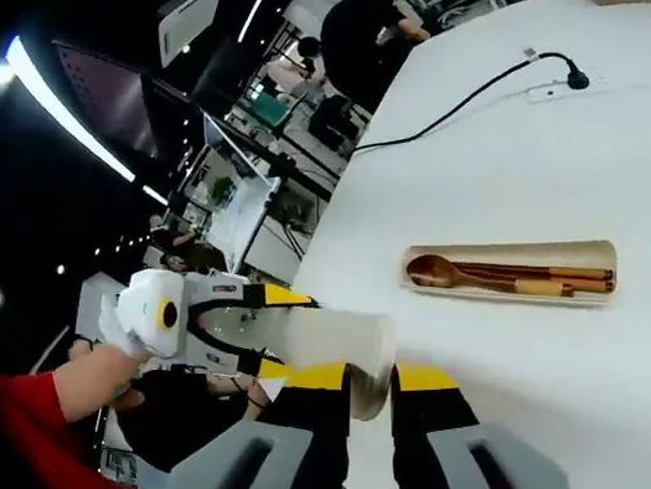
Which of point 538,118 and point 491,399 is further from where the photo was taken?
point 538,118

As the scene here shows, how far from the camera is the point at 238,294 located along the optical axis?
0.248 metres

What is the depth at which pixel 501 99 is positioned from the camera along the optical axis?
305 mm

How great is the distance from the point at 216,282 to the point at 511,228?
1.016 feet

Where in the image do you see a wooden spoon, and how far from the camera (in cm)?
[438,272], 26.1 cm

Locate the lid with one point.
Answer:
(332, 339)

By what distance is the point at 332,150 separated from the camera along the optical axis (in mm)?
2239

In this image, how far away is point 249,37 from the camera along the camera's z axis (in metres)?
3.815

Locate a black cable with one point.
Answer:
(445, 117)

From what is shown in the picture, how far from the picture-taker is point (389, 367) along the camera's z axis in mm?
108

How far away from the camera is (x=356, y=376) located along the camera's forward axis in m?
0.117

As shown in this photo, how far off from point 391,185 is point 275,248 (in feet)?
6.083

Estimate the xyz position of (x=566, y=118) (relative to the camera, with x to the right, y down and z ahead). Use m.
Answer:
(0.295, -0.165, 0.195)

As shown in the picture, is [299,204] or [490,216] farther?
[299,204]

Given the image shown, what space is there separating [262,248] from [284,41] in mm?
4547

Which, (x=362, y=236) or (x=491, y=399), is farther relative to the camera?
(x=362, y=236)

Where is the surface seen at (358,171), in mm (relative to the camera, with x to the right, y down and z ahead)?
(73, -163, 569)

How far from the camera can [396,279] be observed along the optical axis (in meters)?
0.330

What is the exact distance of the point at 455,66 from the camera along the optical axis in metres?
0.466

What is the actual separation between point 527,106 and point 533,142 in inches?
3.32
